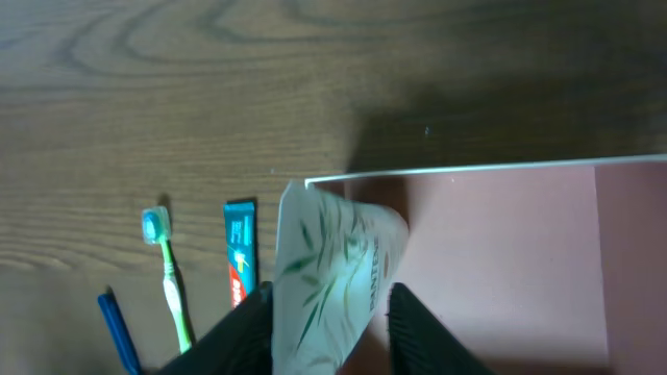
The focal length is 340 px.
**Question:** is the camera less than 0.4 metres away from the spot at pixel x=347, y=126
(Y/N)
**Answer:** Y

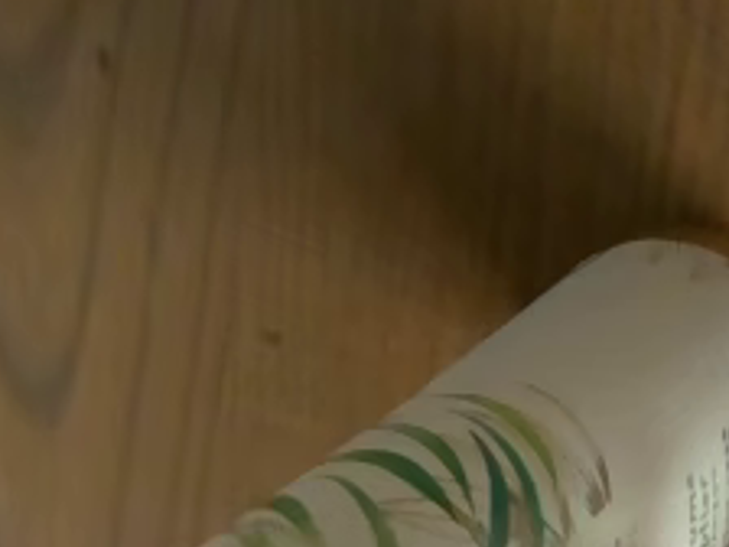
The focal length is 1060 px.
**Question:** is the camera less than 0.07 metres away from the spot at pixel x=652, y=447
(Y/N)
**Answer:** N

